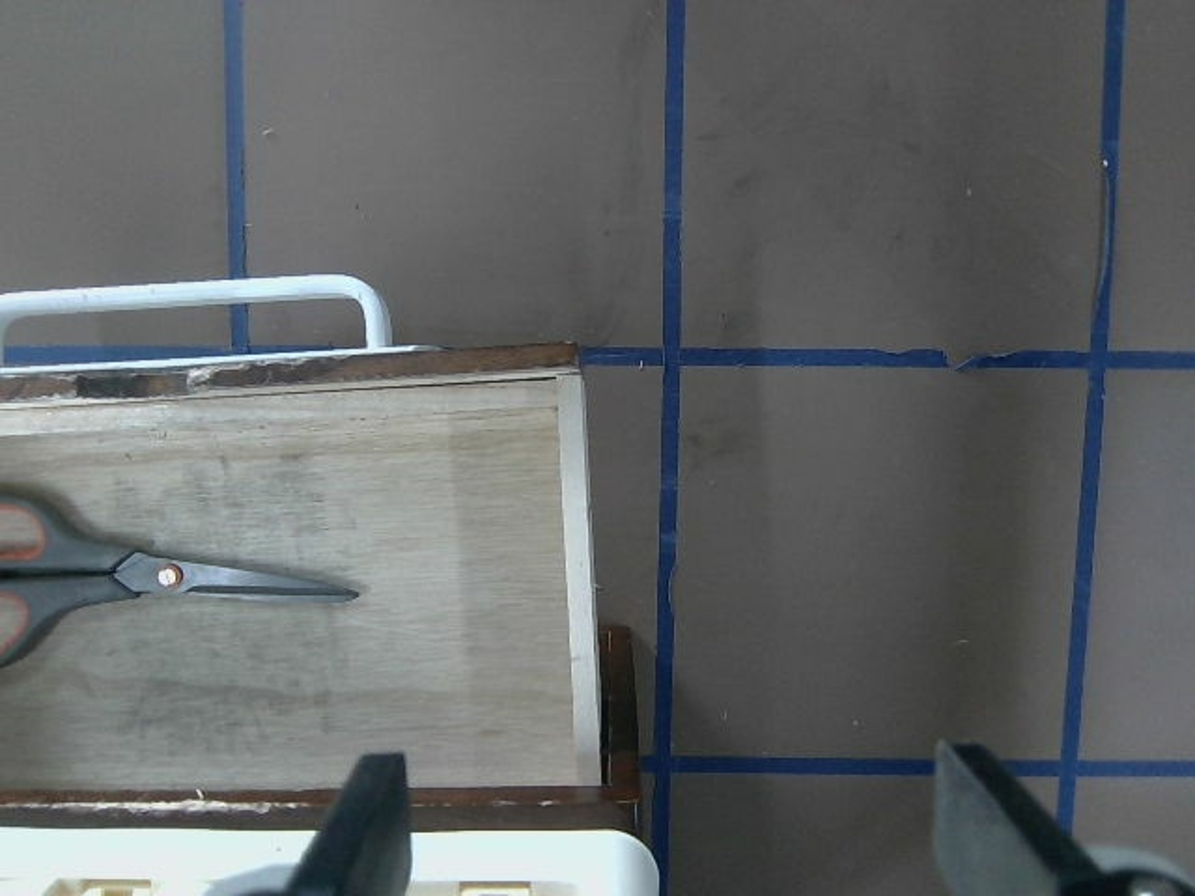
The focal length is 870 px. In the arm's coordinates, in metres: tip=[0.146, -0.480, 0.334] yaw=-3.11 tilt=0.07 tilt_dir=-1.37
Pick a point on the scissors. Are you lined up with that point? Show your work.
Scissors: at (56, 570)
Spot straight below the gripper: (635, 530)
Error right in the image ~ -0.248 m
Error up in the image ~ 0.004 m
Image right, in the arm's axes = (cos(yaw), sin(yaw)) = (cos(-3.11), sin(-3.11)) = (-1.000, -0.032)
Image up, in the arm's axes = (-sin(yaw), cos(yaw)) = (0.032, -1.000)
Move = error right * image right + error up * image up = -0.248 * (-1.000, -0.032) + 0.004 * (0.032, -1.000) = (0.248, 0.004) m
New position = tip + move = (0.146, -0.480) + (0.248, 0.004) = (0.394, -0.476) m
Distance to move = sqrt(0.248**2 + 0.004**2) = 0.248 m
Lined up (within 0.02 m)? 0.248 >= 0.02, so no
